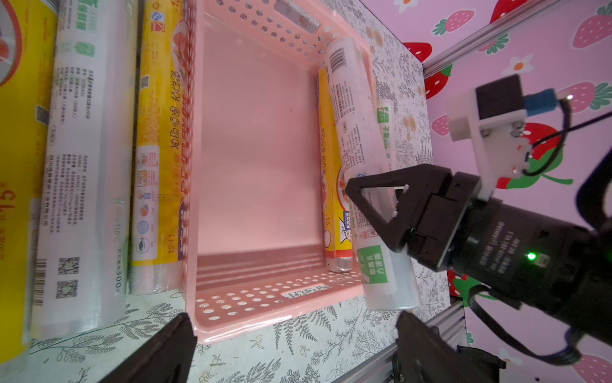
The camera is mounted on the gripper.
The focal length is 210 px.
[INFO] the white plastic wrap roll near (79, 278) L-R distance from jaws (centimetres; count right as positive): -14.5
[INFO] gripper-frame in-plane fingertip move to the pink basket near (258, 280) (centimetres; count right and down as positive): [-5.0, 11.6]
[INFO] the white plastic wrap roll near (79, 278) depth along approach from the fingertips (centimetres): 4.1
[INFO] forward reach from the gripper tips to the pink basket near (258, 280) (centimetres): 13.0
